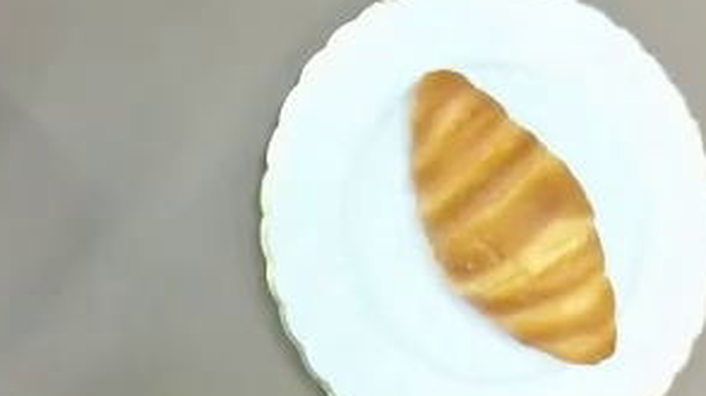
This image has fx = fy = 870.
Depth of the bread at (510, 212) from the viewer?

approx. 0.351 metres

